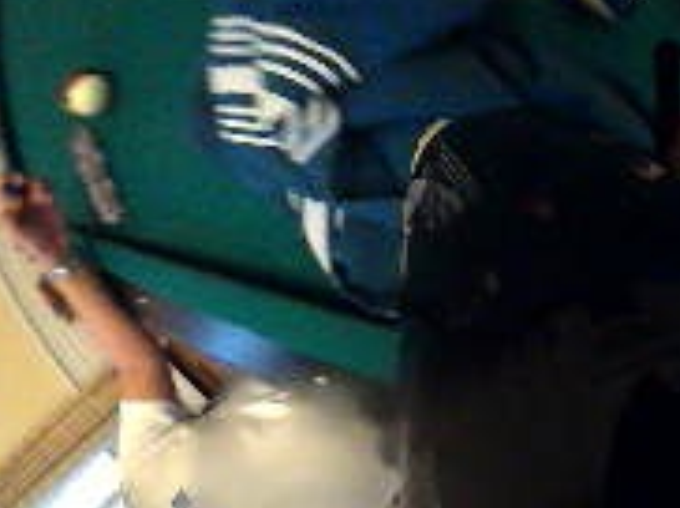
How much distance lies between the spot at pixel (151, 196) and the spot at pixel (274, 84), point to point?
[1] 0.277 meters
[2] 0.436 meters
[1]
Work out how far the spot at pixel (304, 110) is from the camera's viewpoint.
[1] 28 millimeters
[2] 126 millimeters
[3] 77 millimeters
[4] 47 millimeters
[2]
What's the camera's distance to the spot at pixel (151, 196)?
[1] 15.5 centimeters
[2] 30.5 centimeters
[2]
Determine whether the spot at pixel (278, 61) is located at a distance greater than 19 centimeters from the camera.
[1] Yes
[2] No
[2]
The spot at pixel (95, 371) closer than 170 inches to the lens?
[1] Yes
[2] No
[1]
